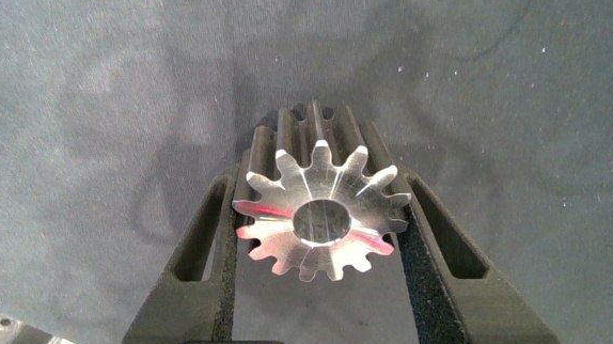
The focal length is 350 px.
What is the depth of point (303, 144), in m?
0.10
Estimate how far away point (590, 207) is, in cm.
14.3
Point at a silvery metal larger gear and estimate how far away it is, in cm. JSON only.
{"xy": [323, 213], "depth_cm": 10.0}
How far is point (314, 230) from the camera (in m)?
0.10
